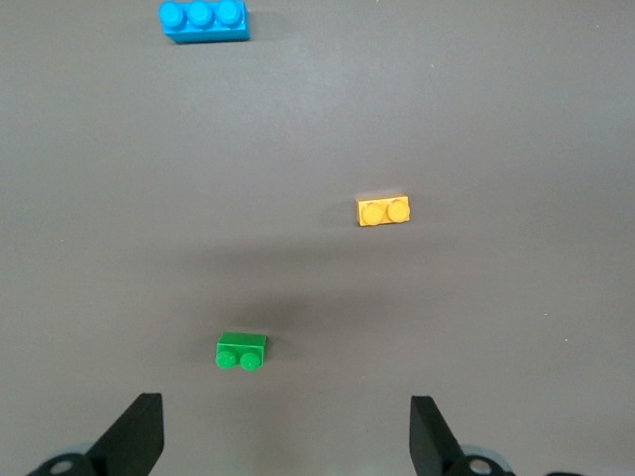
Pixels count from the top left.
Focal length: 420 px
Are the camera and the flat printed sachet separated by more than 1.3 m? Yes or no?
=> Flat printed sachet not visible
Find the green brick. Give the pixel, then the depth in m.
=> (243, 351), 0.564 m
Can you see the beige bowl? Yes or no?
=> No
